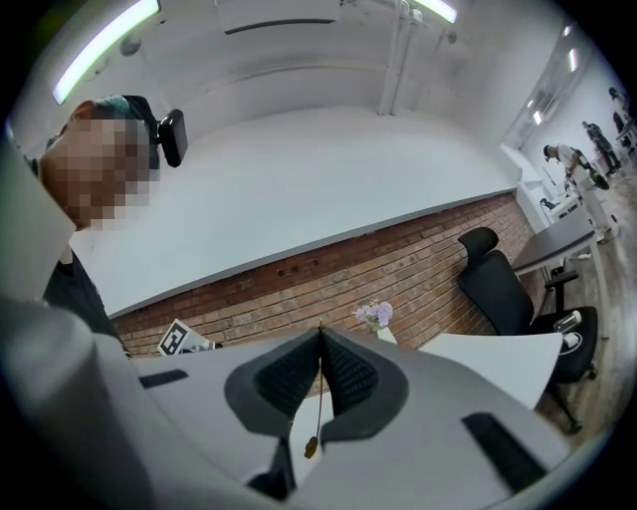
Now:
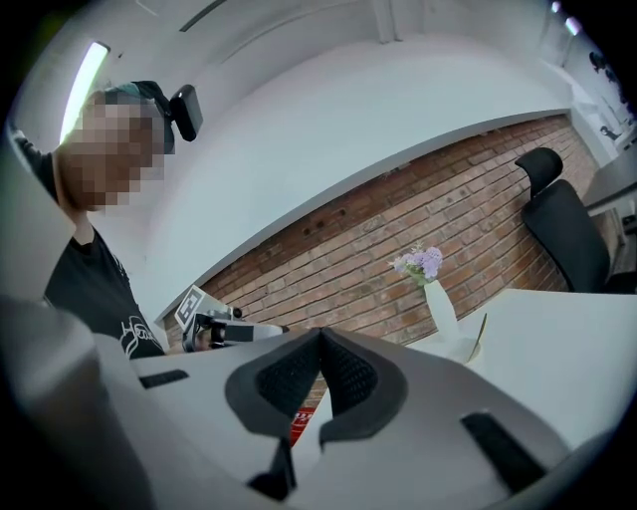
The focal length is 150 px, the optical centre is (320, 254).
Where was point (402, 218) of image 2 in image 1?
[363, 275]
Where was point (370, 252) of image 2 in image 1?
[335, 300]
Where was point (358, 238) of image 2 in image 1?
[326, 287]
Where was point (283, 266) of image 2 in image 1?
[252, 301]
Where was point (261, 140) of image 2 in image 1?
[253, 175]
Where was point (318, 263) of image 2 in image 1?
[287, 304]
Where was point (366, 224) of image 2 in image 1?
[334, 276]
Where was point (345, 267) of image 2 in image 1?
[313, 310]
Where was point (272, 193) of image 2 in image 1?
[256, 232]
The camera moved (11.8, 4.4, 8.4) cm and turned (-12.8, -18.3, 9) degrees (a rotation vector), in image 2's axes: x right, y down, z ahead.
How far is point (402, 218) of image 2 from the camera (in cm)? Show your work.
In image 1: (363, 275)
Lens distortion: too large to triangulate
Depth ≈ 58.4 cm
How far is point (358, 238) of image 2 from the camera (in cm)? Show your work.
In image 1: (326, 287)
Lens distortion: small
With the camera's turn undone = (326, 287) rotated by (12.8, 18.3, -9) degrees = (378, 249)
Disparity in x = 378 − 358 = 20 px
Pixels from centre = 378 − 320 = 58 px
Depth = (focal length × move right − pixels from centre × move ahead) ÷ disparity = (150 × 11.8 − 58 × 8.4) ÷ 20 = (1770 − 487.2) ÷ 20 = 1282.8 ÷ 20 = 64.1 cm
